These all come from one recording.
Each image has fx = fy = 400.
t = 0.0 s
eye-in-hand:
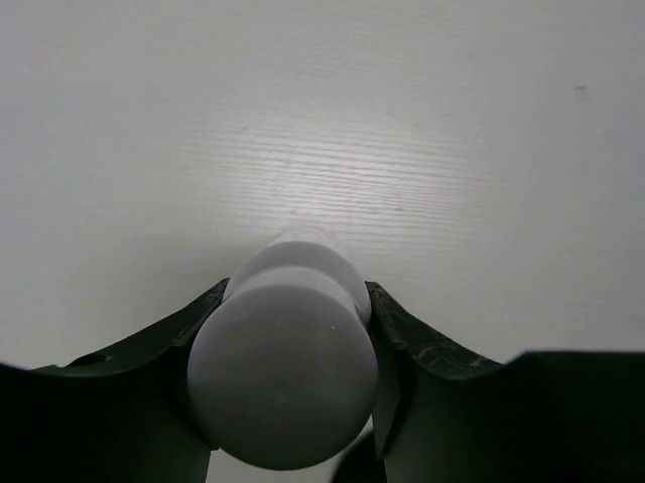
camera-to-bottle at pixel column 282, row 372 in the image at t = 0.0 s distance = 0.074 meters.
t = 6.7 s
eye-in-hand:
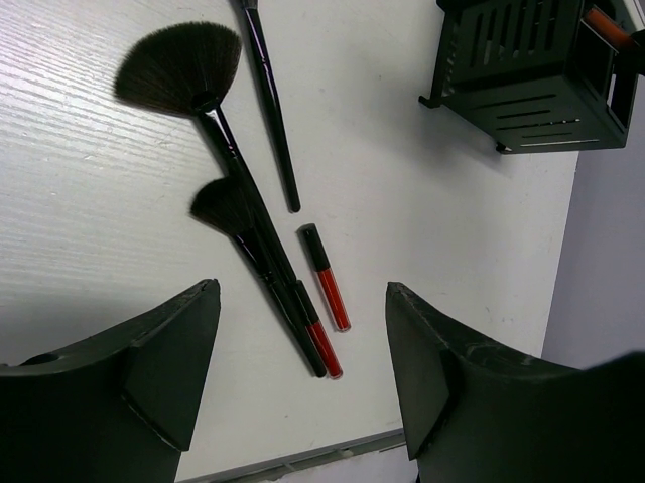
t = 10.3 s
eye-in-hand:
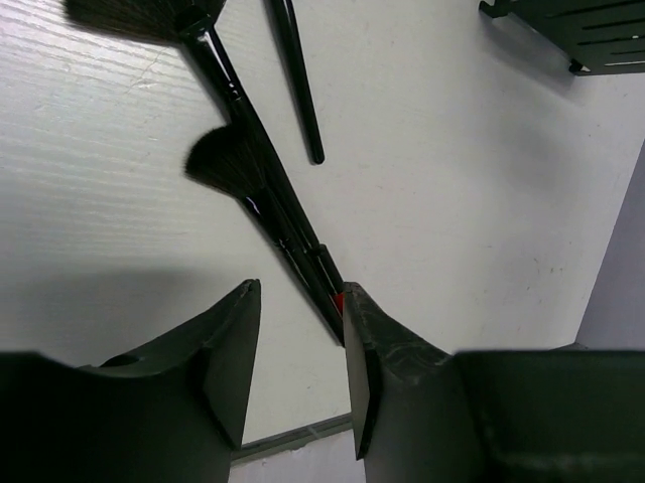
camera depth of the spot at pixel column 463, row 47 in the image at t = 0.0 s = 0.255 meters.
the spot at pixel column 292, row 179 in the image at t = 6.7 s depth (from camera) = 0.296 meters.
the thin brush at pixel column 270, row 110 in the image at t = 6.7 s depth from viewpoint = 0.278 meters.
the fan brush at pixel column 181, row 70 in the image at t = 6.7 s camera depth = 0.231 meters.
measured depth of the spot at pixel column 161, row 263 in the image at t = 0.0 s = 0.251 meters.
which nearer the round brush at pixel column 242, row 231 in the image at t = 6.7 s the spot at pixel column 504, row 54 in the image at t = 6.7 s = The round brush at pixel column 242, row 231 in the image at t = 6.7 s.
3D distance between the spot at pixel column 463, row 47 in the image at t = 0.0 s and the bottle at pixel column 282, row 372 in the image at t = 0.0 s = 0.258 meters.
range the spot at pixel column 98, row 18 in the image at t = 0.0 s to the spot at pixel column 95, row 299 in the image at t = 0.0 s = 0.175 meters.
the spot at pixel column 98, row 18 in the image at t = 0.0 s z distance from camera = 0.243 meters.
